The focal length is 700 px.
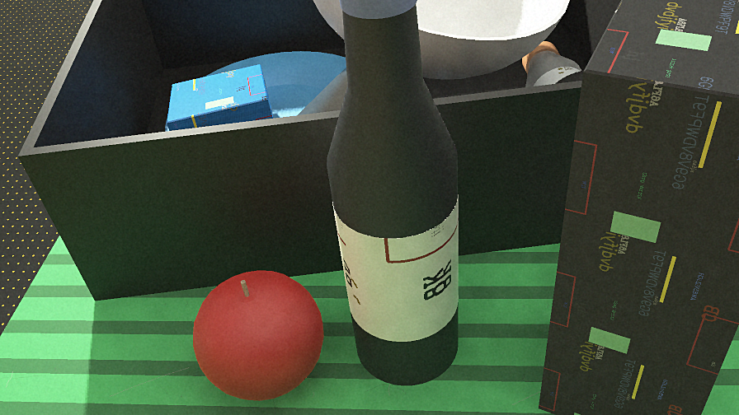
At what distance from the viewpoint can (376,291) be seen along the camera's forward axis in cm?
33.9

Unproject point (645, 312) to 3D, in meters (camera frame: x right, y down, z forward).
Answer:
(0.115, 0.044, 0.290)

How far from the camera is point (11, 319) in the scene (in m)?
0.451

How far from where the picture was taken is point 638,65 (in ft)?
0.763

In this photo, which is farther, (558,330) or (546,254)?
(546,254)

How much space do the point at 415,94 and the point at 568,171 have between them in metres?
0.170

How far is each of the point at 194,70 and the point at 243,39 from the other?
56mm

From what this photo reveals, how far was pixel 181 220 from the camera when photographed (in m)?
0.418

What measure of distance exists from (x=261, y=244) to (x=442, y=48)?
0.168m

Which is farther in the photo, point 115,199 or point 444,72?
point 444,72

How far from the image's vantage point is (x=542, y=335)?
405mm

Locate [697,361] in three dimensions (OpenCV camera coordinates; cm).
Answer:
(13.8, 6.5, 29.4)

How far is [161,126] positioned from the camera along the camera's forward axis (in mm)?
600

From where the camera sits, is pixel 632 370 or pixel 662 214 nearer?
pixel 662 214

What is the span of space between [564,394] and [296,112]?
33.8 cm

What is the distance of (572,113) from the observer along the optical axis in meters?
0.391

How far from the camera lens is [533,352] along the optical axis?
1.303 feet
